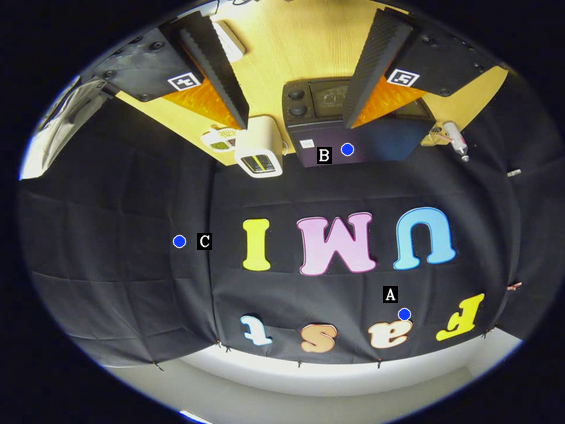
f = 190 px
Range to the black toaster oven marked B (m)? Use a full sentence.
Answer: The black toaster oven marked B appears at a camera distance of 0.427 m.
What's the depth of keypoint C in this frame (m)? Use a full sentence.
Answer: Seen from the camera, keypoint C lies at a depth of 1.051 m.
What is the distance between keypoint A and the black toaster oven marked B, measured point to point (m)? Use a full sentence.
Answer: In the real scene, keypoint A and the black toaster oven marked B are separated by 0.980 m, point to point.
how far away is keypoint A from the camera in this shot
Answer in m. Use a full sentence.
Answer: Seen from the camera, keypoint A lies at a depth of 0.726 m.
